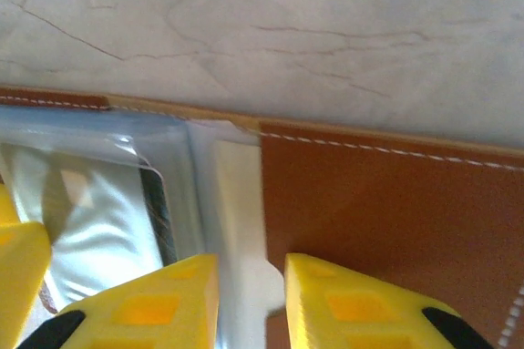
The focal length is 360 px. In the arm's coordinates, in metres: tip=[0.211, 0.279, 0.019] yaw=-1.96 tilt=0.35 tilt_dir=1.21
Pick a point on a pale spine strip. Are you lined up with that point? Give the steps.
Pale spine strip: pixel (236, 209)
Where the gripper would land: (258, 257)
Error right in the picture ~ -0.006 m
Error up in the picture ~ 0.015 m
Picture right, in the arm's axes = (cos(yaw), sin(yaw)) = (cos(-1.96), sin(-1.96)) = (-0.379, -0.925)
Picture up, in the arm's axes = (-sin(yaw), cos(yaw)) = (0.925, -0.379)
Move = error right * picture right + error up * picture up = -0.006 * (-0.379, -0.925) + 0.015 * (0.925, -0.379) = (0.016, 0.000) m
Target = tip + move = (0.211, 0.279) + (0.016, 0.000) = (0.227, 0.279) m
Distance to move = sqrt(0.016**2 + 0.000**2) = 0.016 m
Lined up (within 0.02 m)? 0.016 < 0.02, so yes
